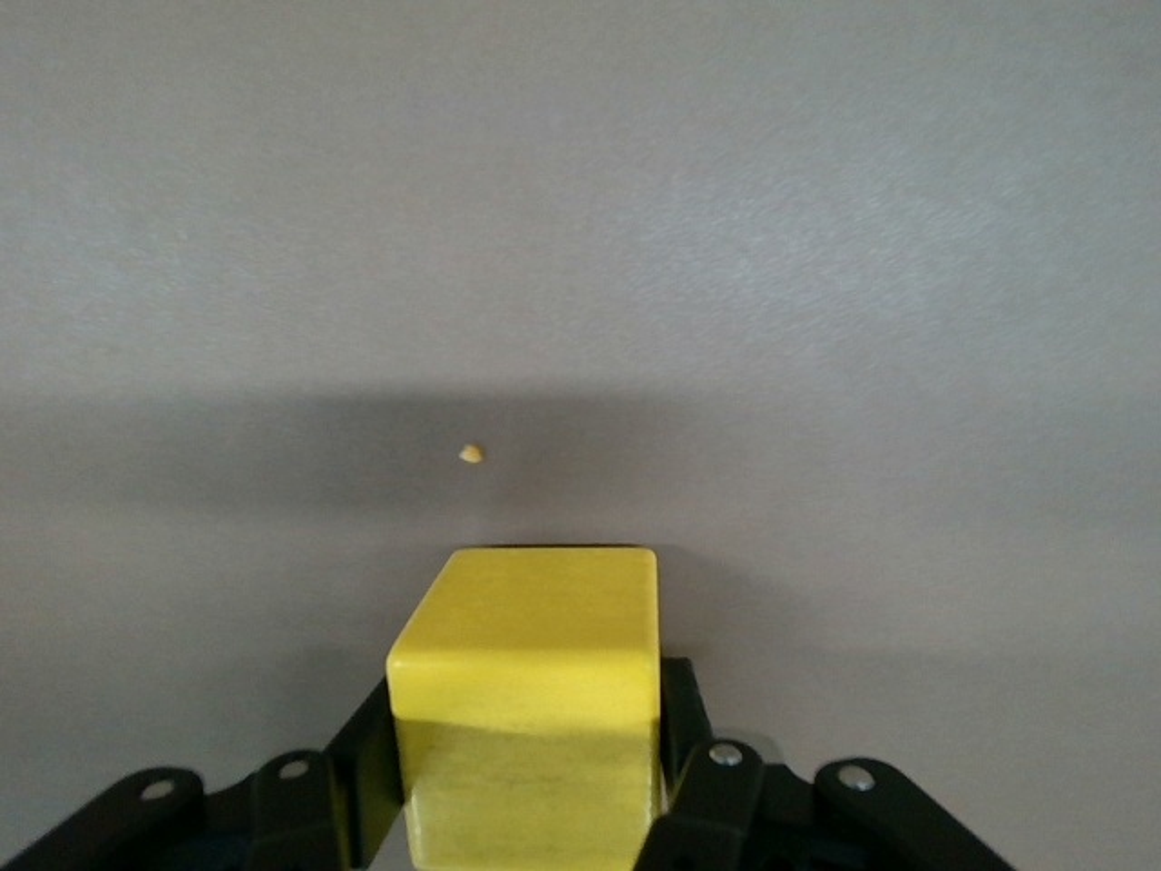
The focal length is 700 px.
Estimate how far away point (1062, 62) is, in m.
0.152
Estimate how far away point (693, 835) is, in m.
0.089
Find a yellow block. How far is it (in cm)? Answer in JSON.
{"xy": [521, 666], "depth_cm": 12.4}
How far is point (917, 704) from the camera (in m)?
0.173
